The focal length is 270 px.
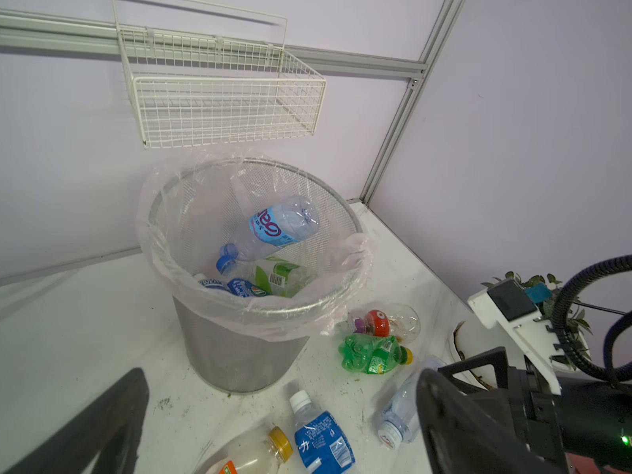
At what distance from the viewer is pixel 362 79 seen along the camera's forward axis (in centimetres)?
65.6

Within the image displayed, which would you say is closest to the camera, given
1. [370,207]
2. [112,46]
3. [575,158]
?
[112,46]

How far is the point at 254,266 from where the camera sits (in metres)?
0.476

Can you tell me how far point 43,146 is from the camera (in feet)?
1.219

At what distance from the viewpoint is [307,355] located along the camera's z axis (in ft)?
1.702

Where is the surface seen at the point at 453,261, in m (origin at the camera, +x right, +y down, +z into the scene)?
(0.383, 0.065, 0.810)

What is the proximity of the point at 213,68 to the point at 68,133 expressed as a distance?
25.6 centimetres

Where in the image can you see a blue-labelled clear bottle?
(278, 225)

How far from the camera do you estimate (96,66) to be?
1.151ft

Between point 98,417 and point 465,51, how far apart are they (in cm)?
85.6

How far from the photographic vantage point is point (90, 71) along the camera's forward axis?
0.350 metres

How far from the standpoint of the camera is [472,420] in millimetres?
76

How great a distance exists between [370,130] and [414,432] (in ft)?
2.211

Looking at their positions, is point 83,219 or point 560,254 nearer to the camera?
point 83,219

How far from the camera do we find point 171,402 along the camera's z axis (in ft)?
1.307

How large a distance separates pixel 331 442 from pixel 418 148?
0.720 meters

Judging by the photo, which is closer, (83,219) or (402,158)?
(83,219)

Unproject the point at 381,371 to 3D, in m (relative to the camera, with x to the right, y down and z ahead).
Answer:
(0.121, 0.241, 0.531)
